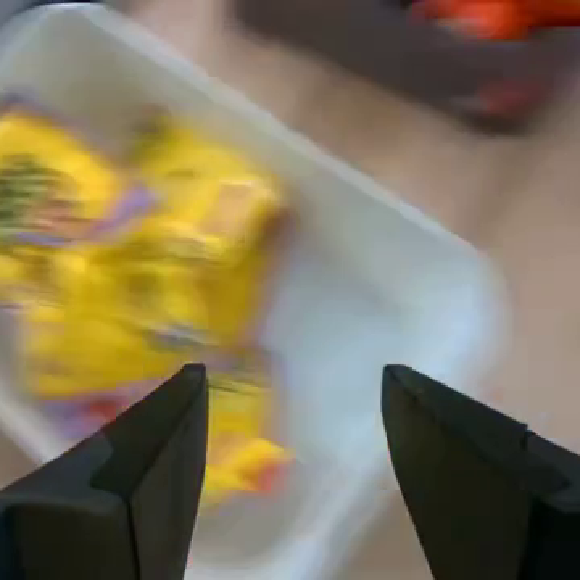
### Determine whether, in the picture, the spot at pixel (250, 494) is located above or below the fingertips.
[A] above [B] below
B

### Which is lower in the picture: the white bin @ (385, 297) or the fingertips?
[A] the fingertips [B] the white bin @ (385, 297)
A

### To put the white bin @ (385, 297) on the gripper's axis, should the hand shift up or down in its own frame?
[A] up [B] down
B

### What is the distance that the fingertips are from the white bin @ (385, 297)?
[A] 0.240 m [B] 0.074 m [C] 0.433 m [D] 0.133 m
D

